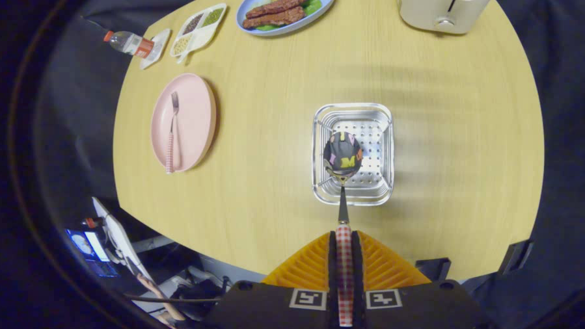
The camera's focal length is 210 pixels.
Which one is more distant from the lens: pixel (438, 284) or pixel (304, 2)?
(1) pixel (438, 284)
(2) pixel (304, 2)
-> (2) pixel (304, 2)
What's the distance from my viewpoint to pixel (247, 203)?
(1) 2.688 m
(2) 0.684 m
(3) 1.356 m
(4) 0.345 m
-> (4) 0.345 m
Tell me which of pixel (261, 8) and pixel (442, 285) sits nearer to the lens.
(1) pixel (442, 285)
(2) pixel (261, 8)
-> (1) pixel (442, 285)
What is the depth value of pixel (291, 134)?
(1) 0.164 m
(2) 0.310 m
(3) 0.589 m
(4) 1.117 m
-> (2) 0.310 m
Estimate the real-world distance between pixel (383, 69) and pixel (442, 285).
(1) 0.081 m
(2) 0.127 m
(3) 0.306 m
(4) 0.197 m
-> (3) 0.306 m
